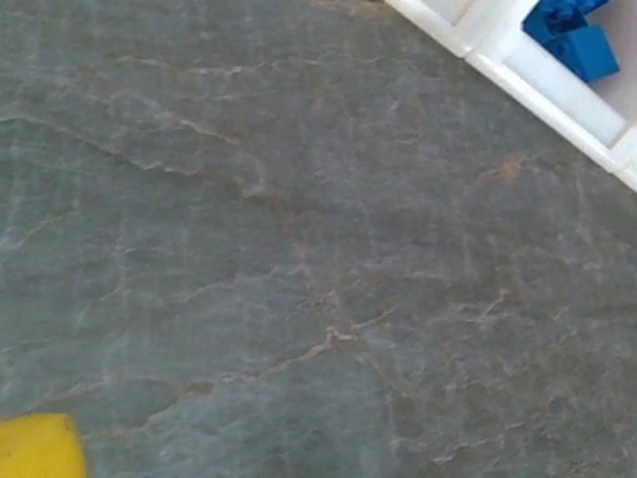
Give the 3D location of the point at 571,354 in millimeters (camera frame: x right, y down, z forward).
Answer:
(138, 63, 354)

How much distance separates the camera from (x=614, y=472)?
35.0 cm

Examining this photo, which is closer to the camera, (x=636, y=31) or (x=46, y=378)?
(x=46, y=378)

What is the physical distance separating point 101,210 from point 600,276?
28.3cm

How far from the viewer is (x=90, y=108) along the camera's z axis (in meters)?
0.25

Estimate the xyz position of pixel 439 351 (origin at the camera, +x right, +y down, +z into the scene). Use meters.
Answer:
(0.056, 0.052, 0.307)

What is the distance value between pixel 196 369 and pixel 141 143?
8.6 cm

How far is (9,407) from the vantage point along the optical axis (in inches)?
8.54

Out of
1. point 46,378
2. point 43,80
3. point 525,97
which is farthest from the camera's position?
point 525,97

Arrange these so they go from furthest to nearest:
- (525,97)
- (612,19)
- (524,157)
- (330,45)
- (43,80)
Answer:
(612,19)
(524,157)
(525,97)
(330,45)
(43,80)

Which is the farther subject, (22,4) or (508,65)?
(508,65)

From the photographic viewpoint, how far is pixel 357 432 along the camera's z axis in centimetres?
27.6

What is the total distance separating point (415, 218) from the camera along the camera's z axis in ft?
1.05

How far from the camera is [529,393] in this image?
331 mm

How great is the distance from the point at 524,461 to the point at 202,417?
163mm

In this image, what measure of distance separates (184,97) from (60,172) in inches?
2.27

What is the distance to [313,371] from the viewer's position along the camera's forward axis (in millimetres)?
272

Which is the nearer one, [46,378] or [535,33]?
[46,378]

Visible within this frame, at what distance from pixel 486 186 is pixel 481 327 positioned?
0.252 ft

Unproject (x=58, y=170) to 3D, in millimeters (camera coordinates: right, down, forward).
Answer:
(-89, -24, 240)

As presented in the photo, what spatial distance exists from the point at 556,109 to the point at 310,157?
0.470ft

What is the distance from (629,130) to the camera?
35.6cm

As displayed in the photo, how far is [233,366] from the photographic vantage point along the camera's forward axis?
256 millimetres
